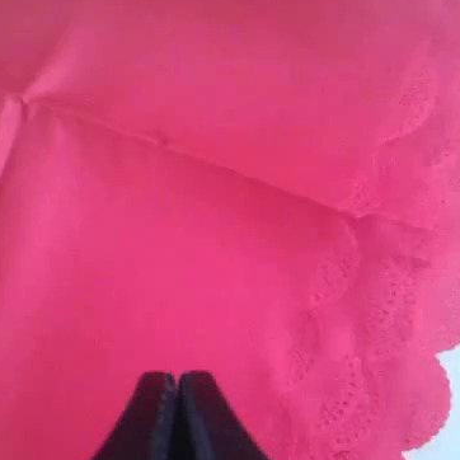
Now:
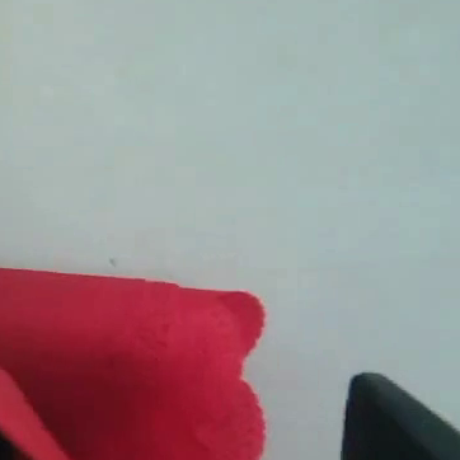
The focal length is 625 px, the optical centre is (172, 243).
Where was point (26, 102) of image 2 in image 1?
out of view
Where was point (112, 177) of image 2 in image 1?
out of view
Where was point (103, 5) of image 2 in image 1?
out of view
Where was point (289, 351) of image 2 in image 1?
out of view
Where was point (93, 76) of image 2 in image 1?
out of view
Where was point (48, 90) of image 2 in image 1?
out of view
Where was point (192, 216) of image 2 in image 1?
out of view
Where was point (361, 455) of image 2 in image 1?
on the gripper
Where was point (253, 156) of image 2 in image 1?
out of view
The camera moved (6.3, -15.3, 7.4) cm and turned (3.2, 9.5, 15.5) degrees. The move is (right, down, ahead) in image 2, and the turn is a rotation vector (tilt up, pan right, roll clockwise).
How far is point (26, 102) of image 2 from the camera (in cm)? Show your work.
Same point in image 1: out of view, so can't triangulate
Estimated depth: about 21.0 cm
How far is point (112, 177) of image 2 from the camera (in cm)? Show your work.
Same point in image 1: out of view, so can't triangulate
Estimated depth: about 20.1 cm
